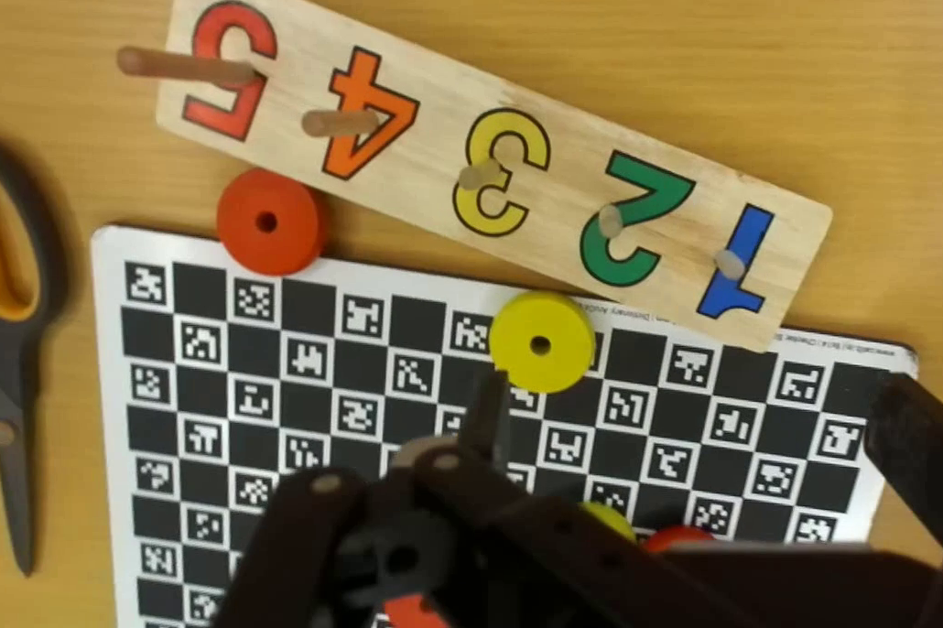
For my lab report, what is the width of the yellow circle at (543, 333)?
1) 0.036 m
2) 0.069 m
1)
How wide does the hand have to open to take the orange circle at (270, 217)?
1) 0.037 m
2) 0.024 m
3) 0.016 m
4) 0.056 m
1)
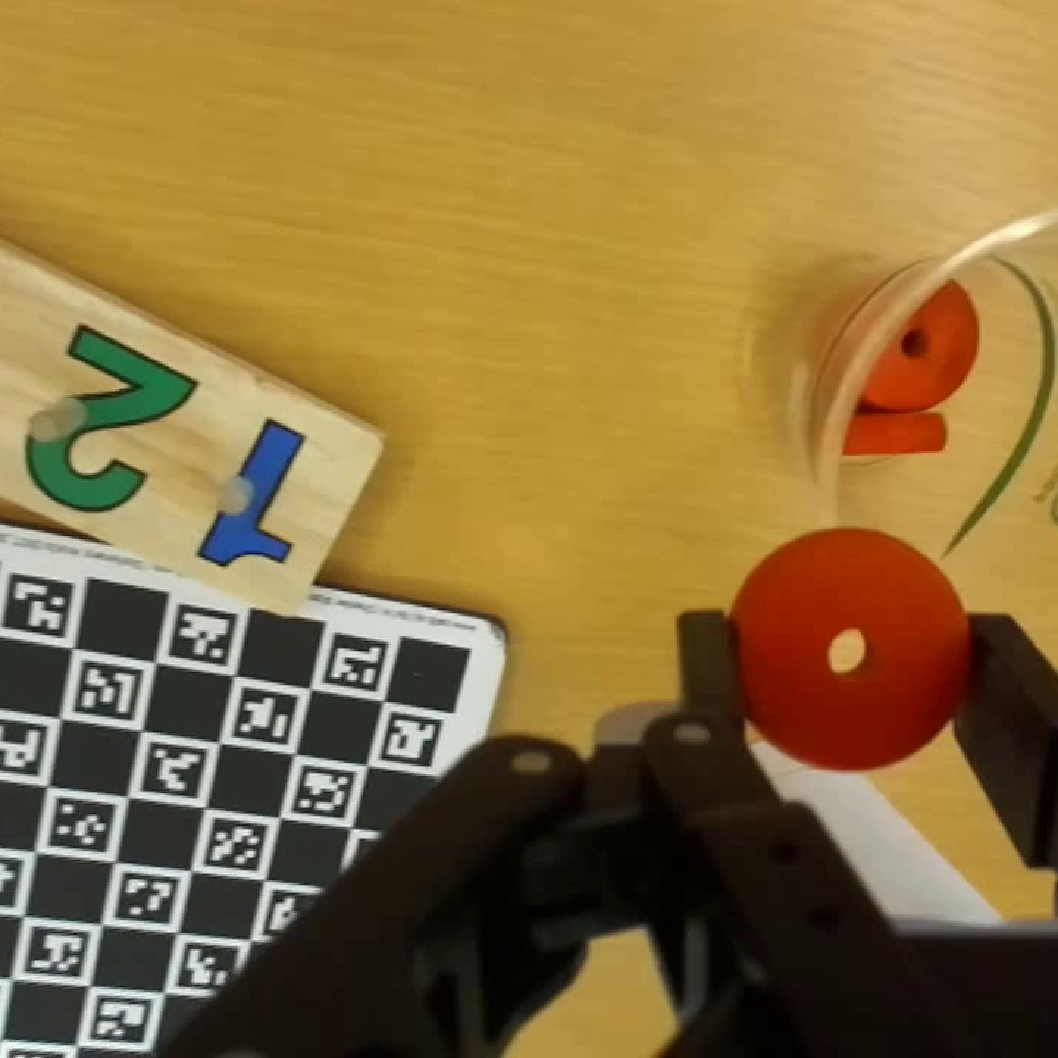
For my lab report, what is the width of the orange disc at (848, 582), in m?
0.033 m
